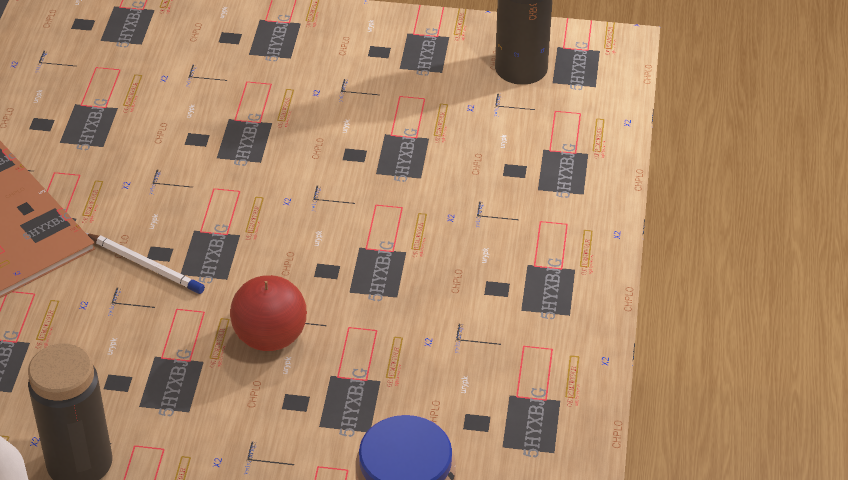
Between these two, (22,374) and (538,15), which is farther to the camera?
(538,15)

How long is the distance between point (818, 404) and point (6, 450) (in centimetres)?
158.9

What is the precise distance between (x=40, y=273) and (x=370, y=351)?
0.350 meters

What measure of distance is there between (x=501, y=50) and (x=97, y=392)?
2.203 ft

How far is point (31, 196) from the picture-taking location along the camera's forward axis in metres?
1.988

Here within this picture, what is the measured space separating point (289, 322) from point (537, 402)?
0.249m

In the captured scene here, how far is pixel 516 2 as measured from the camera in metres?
2.049

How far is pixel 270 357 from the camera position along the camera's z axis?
184.8cm

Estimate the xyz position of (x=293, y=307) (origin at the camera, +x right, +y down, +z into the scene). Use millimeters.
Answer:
(-125, 65, 1817)

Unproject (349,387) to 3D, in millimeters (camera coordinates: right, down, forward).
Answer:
(-71, 142, 1822)

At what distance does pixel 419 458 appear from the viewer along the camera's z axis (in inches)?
62.50

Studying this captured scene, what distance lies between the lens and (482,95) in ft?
6.946

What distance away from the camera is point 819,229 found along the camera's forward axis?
10.017ft

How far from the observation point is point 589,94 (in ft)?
6.952

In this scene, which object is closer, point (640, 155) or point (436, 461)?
point (436, 461)

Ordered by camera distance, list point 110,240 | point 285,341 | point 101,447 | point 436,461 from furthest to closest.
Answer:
point 110,240 > point 285,341 > point 101,447 > point 436,461

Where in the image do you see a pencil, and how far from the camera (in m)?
(148, 263), 1.921 m

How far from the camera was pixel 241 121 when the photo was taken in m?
2.085
